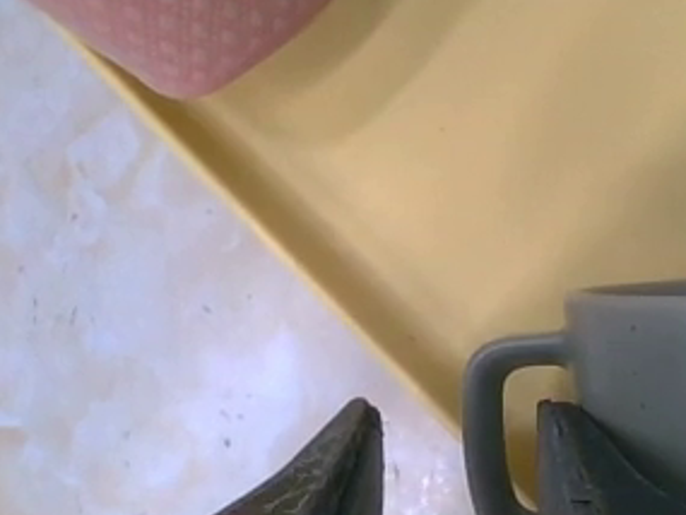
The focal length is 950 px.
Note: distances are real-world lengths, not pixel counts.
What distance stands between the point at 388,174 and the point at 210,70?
0.141ft

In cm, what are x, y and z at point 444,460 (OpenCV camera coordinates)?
(2.1, 4.2, 19.1)

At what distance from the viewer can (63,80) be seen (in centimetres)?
22.2

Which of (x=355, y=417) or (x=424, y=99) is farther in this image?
(x=424, y=99)

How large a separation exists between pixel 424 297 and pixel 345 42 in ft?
0.182

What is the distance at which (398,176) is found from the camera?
0.637 feet

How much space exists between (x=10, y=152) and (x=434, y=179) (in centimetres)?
9.9

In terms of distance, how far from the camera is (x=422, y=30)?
194 mm

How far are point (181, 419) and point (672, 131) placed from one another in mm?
119

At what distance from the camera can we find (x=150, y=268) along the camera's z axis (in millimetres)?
213

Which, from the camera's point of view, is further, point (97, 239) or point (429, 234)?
point (97, 239)

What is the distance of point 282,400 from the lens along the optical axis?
0.203 m

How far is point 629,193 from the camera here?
179 millimetres

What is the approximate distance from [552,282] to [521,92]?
0.126 ft

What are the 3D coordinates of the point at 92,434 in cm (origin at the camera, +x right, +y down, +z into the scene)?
(-5.4, 3.9, 21.6)

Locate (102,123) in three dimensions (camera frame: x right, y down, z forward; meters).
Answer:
(-0.052, -0.029, 0.218)

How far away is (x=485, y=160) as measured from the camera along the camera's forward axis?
189mm

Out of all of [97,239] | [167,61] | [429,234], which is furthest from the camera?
[97,239]

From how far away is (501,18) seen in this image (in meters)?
0.188

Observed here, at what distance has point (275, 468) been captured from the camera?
7.98 inches

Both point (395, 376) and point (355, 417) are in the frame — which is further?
point (395, 376)

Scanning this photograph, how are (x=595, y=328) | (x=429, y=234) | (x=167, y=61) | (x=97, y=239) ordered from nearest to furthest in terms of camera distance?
1. (x=595, y=328)
2. (x=167, y=61)
3. (x=429, y=234)
4. (x=97, y=239)

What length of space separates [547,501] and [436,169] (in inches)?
3.29
